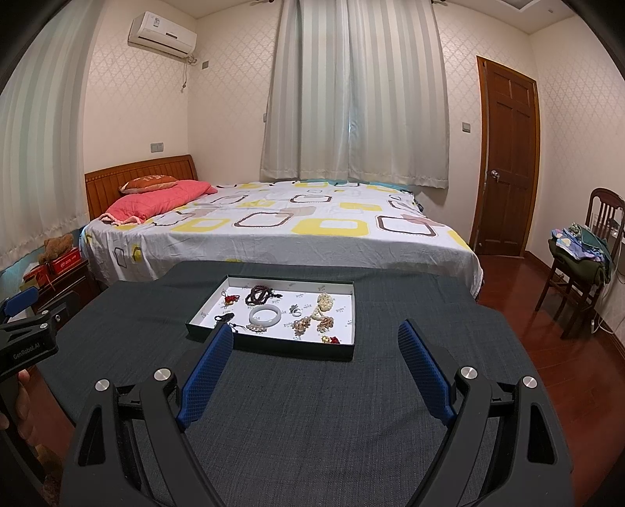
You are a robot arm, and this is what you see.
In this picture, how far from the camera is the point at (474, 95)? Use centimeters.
about 143.1 cm
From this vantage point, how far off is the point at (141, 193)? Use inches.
about 48.5 in
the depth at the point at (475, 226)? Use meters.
about 1.935 m
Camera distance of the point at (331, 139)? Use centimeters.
about 182.5 cm
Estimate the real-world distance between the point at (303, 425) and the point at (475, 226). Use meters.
about 2.357 m
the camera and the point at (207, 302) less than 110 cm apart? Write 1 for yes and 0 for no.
1
